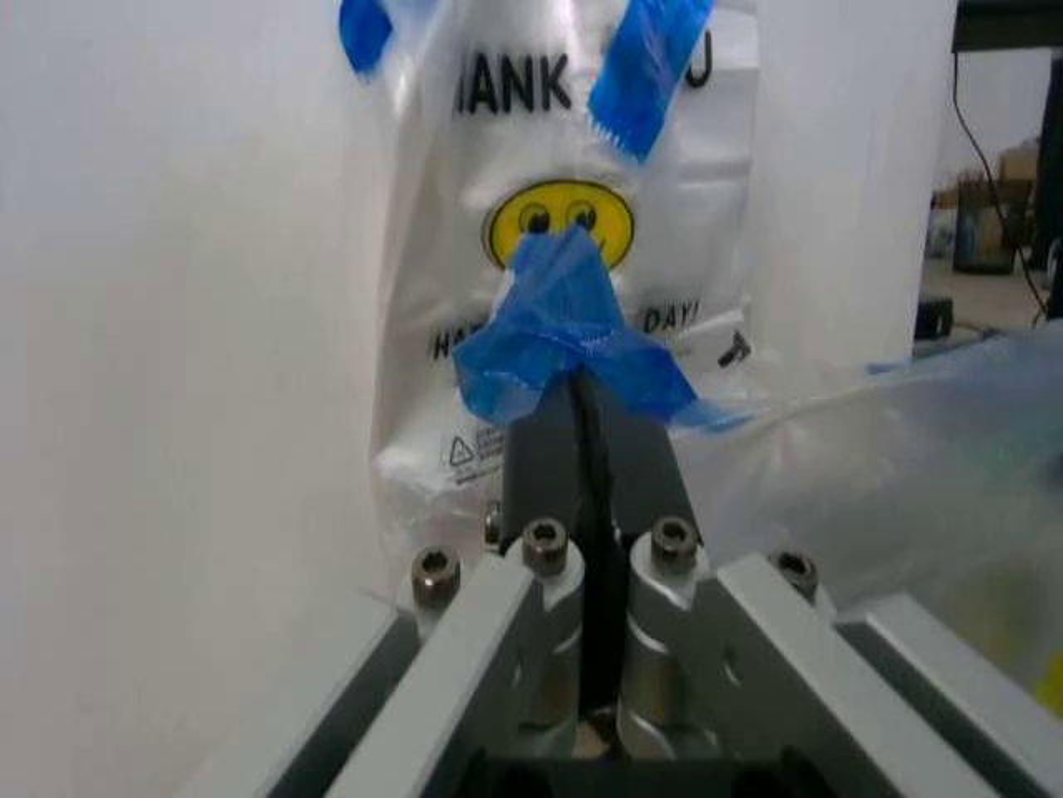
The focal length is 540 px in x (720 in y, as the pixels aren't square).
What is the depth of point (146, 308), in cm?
33.2
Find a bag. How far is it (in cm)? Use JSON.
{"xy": [504, 158], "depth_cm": 39.5}
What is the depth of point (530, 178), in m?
0.400
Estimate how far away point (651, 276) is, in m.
0.413
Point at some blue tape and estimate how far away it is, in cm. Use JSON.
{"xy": [651, 49], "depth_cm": 36.7}
